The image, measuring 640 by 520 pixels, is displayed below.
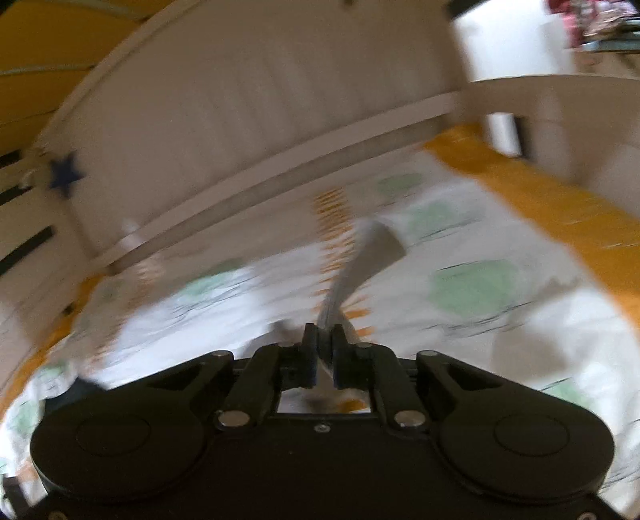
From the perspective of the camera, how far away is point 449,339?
0.364 meters

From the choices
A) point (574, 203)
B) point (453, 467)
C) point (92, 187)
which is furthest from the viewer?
point (92, 187)

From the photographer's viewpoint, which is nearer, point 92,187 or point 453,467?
point 453,467

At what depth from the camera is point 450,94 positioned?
2.814 ft

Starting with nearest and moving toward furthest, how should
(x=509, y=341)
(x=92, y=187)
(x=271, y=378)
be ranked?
(x=271, y=378), (x=509, y=341), (x=92, y=187)

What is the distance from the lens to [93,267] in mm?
1228

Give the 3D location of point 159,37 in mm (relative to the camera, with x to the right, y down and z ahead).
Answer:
(-656, -900, 795)

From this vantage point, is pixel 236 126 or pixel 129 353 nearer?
pixel 129 353

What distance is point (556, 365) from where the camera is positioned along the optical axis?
0.252 meters

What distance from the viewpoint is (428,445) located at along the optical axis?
48 mm

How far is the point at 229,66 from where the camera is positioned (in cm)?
88.3

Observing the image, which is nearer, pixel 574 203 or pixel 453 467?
pixel 453 467

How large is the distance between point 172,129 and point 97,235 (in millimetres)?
722

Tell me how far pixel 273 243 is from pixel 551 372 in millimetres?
790

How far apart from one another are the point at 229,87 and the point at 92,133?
2.371 ft

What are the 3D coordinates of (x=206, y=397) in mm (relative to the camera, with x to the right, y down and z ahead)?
(-30, 35, 67)

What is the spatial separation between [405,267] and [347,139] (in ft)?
2.066

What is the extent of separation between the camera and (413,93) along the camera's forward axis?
36.04 inches

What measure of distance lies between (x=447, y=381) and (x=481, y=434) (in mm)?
23

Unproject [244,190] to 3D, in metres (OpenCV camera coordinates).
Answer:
(-0.308, -0.281, 1.106)

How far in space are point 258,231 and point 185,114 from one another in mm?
566

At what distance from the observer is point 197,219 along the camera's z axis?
1.169m

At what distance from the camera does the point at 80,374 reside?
26.88 inches
